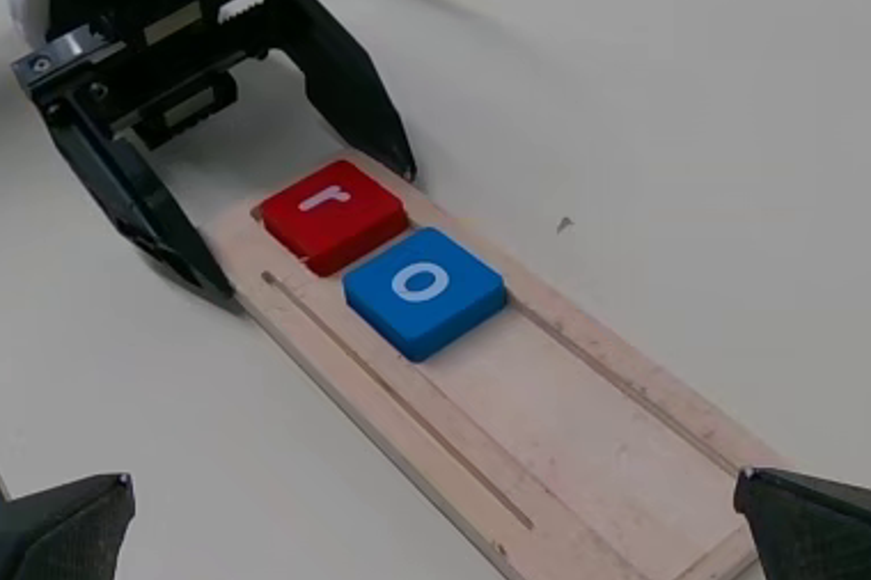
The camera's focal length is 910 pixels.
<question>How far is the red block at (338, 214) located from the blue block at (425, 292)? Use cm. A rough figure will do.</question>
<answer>The distance is about 4 centimeters.</answer>
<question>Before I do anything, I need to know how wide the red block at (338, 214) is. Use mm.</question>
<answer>Maybe 34 millimeters.</answer>
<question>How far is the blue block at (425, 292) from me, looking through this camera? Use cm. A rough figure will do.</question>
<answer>It's about 24 centimeters away.</answer>
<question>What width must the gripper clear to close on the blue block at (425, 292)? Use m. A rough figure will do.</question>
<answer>I'd estimate 0.03 meters.</answer>
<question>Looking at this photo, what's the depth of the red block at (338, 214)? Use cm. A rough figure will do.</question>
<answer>Depth: 26 centimeters.</answer>
